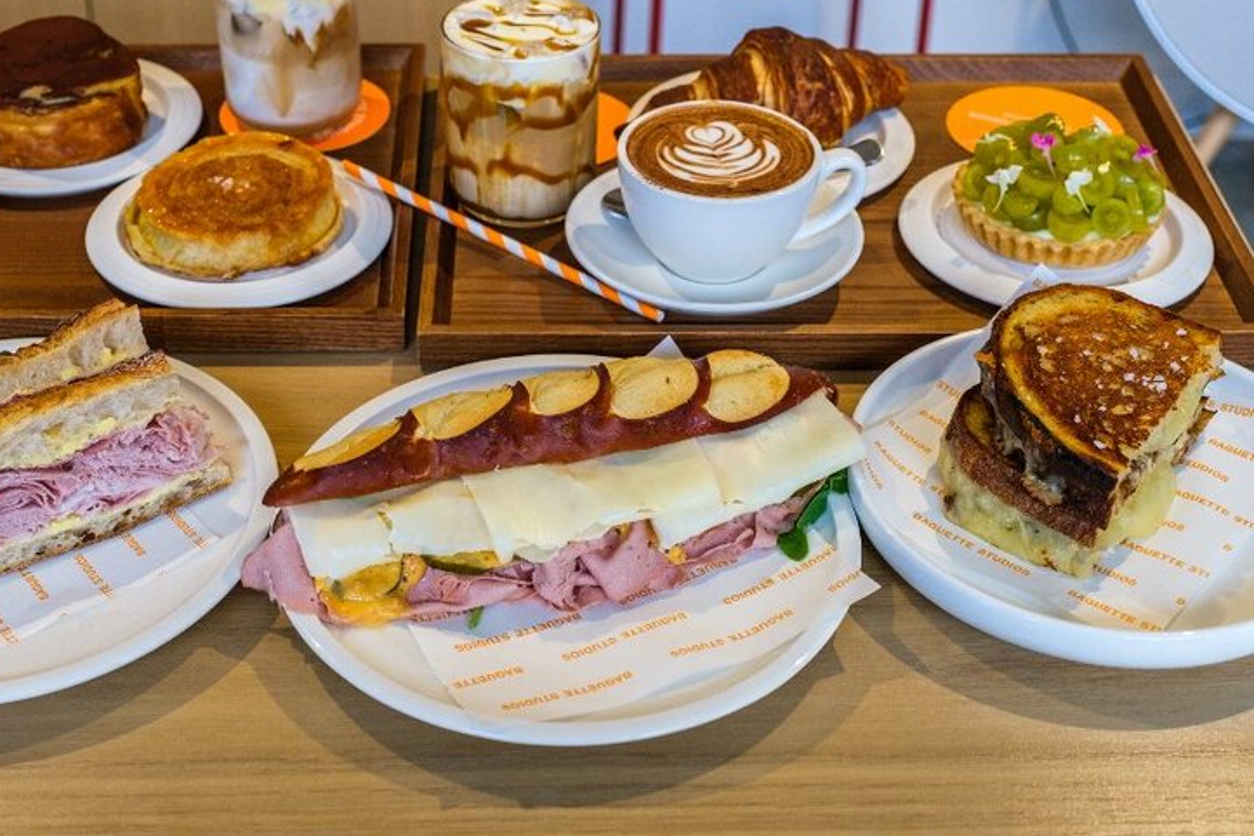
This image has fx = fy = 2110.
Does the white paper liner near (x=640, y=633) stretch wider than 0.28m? no
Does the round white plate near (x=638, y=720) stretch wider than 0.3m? no
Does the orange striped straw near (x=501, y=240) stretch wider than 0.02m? no
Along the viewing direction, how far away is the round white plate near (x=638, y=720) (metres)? 0.820m
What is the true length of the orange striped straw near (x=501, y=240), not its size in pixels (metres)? 0.180m
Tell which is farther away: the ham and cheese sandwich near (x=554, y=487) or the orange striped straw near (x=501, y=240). the orange striped straw
